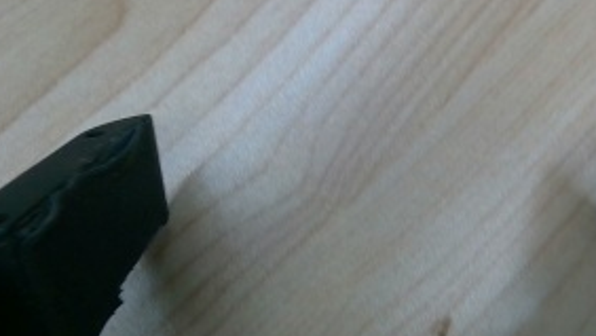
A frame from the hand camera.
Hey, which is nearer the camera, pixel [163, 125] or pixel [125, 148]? pixel [125, 148]
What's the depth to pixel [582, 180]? 0.096 metres
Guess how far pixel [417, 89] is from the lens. 0.107 metres
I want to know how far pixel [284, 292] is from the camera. 0.095 metres
